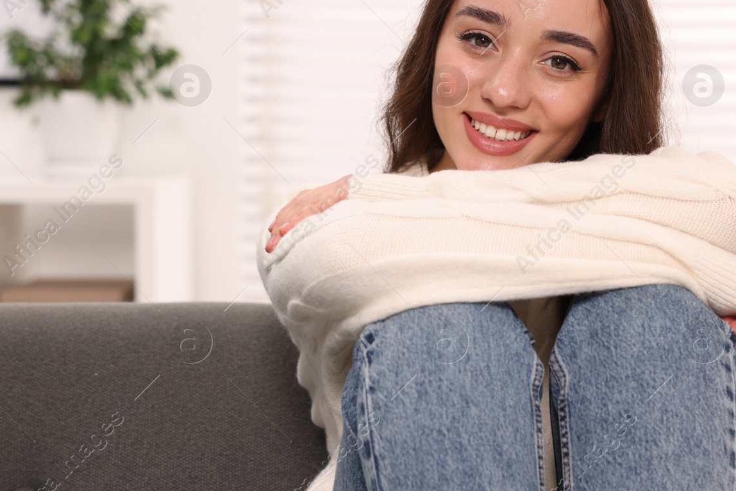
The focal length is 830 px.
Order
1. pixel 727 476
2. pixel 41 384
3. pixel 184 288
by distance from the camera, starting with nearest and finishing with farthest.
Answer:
pixel 727 476 → pixel 41 384 → pixel 184 288

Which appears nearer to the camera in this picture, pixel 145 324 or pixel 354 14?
pixel 145 324

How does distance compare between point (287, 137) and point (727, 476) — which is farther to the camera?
point (287, 137)

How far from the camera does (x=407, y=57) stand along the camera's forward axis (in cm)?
123

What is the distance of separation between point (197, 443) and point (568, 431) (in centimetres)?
45

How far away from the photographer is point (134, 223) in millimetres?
2366

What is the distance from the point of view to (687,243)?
0.83 metres

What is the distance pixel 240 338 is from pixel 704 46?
5.94 ft

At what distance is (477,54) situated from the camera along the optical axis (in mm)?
1084

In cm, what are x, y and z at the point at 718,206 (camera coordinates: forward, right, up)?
(87, 35, 4)

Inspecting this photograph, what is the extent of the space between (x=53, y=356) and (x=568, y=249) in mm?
632

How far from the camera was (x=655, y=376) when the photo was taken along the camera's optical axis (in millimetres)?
750

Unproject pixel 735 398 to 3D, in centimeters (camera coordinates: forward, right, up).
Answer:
(77, 33, -14)

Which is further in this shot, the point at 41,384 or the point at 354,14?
the point at 354,14

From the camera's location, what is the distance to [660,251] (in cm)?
81

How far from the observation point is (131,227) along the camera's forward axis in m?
2.35

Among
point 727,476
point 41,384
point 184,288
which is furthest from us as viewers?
point 184,288

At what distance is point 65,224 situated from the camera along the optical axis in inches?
91.8

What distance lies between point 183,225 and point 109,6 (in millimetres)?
599

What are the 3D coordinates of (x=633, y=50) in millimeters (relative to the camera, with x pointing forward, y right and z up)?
(1083, 340, 251)

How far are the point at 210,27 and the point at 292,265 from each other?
5.43 ft

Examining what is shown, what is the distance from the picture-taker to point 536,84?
3.47 ft

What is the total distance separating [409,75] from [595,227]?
489 mm
